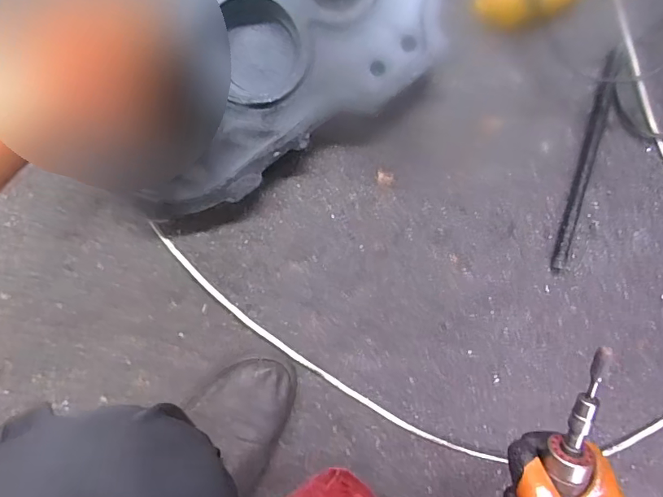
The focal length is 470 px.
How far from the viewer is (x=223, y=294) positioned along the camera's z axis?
53.8 centimetres

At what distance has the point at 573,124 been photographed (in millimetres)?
498

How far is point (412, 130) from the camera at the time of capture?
1.676 feet

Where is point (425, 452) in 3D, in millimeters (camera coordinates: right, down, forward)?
(111, 236, 536)

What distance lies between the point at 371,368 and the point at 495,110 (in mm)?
323

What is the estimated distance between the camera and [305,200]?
1.730 ft

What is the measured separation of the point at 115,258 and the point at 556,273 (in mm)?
489

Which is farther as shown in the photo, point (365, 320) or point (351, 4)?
point (365, 320)

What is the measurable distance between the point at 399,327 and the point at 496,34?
13.28 inches

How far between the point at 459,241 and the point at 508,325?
11.4 centimetres

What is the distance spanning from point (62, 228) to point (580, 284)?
57.9 centimetres

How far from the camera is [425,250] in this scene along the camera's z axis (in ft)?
1.715

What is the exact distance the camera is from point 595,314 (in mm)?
521

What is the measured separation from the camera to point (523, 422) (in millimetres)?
534

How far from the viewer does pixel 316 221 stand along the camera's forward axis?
1.733ft

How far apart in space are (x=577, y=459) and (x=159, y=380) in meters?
0.432

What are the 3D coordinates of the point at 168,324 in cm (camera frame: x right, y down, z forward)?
(-17.4, 8.3, 54.4)

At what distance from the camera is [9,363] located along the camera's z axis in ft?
1.831

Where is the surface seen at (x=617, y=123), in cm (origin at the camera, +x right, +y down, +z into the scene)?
(32.2, -14.2, 49.4)

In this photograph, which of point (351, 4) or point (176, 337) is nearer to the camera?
point (351, 4)

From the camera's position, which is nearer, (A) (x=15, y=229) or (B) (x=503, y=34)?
(B) (x=503, y=34)
